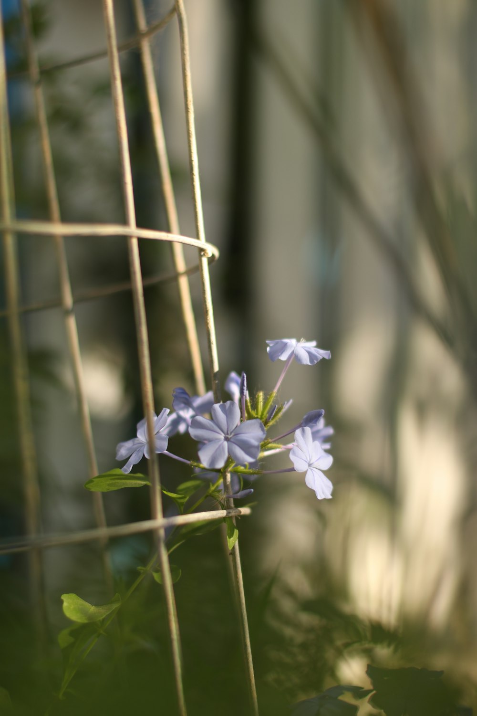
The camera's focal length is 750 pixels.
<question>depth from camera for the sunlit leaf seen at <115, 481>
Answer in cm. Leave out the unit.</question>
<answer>26.4</answer>
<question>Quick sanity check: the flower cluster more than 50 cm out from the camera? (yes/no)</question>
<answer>no</answer>
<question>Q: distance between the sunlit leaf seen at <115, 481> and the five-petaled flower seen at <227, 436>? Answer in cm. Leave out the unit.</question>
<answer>4.4</answer>
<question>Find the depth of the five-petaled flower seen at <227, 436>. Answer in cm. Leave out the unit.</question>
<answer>25.4</answer>
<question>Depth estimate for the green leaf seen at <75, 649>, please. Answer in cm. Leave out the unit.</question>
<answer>25.1</answer>
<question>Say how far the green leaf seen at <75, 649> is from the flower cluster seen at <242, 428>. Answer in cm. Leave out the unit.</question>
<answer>9.3</answer>
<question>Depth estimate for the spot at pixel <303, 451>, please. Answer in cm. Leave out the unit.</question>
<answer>26.8</answer>
